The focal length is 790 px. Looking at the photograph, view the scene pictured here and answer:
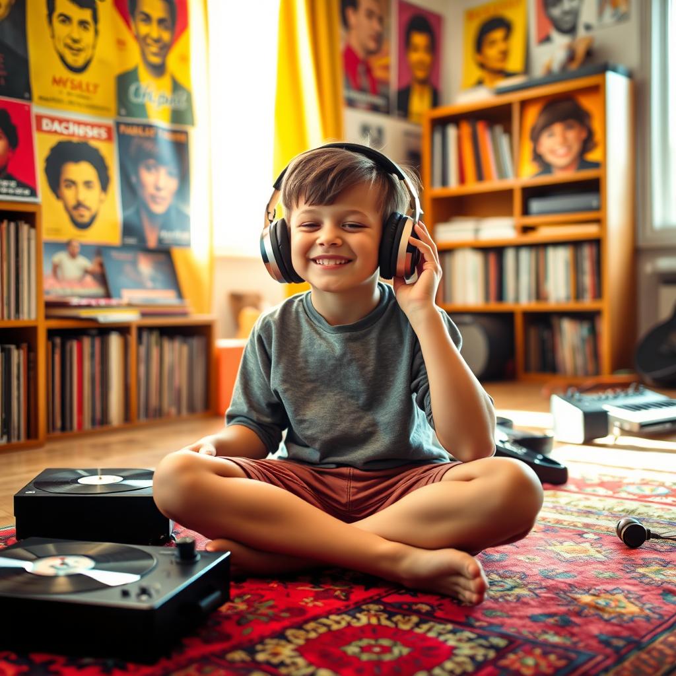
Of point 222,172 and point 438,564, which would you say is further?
point 222,172

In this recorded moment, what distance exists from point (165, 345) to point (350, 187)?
1523 millimetres

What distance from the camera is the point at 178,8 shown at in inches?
107

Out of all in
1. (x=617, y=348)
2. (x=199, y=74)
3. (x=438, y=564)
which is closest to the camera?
(x=438, y=564)

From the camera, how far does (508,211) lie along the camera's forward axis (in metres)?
3.77

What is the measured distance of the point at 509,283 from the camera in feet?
11.5

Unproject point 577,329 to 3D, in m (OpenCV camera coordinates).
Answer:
(1.02, -0.03, 3.34)

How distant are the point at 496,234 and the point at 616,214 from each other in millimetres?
528

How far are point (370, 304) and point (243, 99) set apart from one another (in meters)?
2.24

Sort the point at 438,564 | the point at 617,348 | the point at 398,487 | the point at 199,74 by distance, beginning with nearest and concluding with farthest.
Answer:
the point at 438,564 → the point at 398,487 → the point at 199,74 → the point at 617,348

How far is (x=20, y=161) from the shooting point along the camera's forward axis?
2070mm

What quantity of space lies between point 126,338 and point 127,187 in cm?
54

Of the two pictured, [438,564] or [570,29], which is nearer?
[438,564]

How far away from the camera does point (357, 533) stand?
3.26ft

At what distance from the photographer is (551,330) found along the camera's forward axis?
11.3ft

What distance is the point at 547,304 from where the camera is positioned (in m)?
3.36

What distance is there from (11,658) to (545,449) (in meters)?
1.30

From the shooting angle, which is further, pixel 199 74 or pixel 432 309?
pixel 199 74

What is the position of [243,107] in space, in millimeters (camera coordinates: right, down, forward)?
(-380, -928, 3184)

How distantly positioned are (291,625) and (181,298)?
1.97 metres

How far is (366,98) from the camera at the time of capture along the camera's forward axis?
3.60m

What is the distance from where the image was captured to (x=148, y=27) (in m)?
2.64

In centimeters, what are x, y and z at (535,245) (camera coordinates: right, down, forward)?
(87, -41, 349)
